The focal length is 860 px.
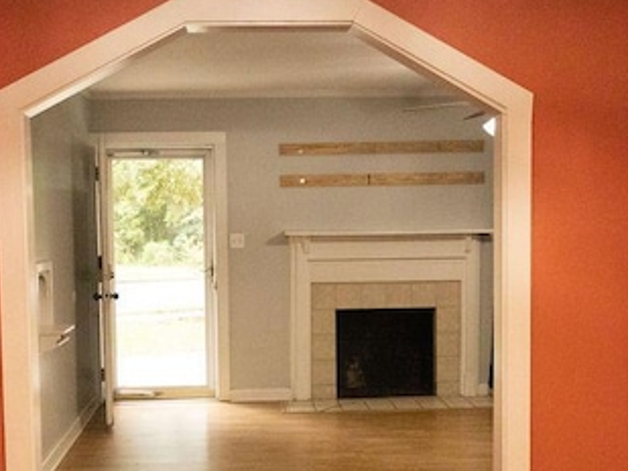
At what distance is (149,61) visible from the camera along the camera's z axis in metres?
5.40

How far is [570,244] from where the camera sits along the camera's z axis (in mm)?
3240

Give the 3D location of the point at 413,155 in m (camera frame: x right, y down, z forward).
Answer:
(0.80, -0.64, 7.06)

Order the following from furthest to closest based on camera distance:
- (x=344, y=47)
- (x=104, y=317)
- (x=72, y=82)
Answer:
(x=104, y=317) > (x=344, y=47) > (x=72, y=82)

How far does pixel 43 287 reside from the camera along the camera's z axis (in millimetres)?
4991

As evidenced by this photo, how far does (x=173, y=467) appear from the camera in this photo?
498 cm

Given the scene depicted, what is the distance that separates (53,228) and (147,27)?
261cm

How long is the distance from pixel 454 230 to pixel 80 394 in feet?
10.5

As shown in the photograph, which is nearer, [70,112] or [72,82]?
[72,82]

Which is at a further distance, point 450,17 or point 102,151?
point 102,151

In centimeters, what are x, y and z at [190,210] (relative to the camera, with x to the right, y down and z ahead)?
(-102, -20, 706)

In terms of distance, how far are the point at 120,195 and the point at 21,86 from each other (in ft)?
13.2

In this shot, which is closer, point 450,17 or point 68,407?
point 450,17

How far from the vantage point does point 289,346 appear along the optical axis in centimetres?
696

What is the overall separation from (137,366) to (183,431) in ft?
5.15

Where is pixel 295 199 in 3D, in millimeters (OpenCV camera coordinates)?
(-153, -281, 6988)

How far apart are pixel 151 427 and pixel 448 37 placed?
12.6 feet

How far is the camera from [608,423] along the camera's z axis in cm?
325

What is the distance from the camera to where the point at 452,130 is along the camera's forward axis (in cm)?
713

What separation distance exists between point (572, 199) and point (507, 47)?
1.99 feet

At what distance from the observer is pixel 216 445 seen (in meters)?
5.48

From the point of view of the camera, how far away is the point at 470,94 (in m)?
3.24

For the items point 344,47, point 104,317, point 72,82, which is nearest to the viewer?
point 72,82
